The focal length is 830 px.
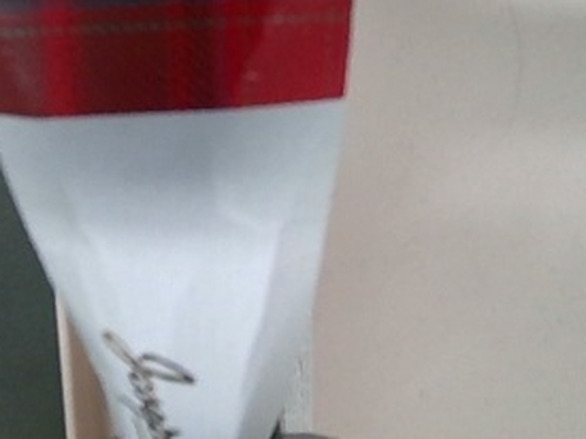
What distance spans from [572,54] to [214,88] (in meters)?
0.146

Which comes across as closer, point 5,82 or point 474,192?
point 5,82

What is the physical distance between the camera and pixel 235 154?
0.298 feet

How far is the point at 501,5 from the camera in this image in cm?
20.3

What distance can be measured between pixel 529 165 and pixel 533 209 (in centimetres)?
1.2

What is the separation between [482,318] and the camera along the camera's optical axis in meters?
0.232

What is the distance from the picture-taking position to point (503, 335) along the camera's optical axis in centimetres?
23.3

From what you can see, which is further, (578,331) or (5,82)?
(578,331)

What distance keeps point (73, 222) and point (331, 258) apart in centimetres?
14.1

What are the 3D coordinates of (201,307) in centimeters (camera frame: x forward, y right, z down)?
(9.5, -1.0, 1.0)

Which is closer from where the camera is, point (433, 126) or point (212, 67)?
point (212, 67)

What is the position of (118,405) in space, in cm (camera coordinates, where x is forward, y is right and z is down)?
(9.8, -2.0, 2.1)

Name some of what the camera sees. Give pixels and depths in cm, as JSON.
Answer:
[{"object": "red cookie box", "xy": [160, 224], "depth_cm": 9.1}]

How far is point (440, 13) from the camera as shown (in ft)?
0.669

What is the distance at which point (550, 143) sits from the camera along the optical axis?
0.704 feet

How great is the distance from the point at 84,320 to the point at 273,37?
1.51 inches

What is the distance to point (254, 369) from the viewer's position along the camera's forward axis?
0.099 m

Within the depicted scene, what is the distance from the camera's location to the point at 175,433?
9.8cm
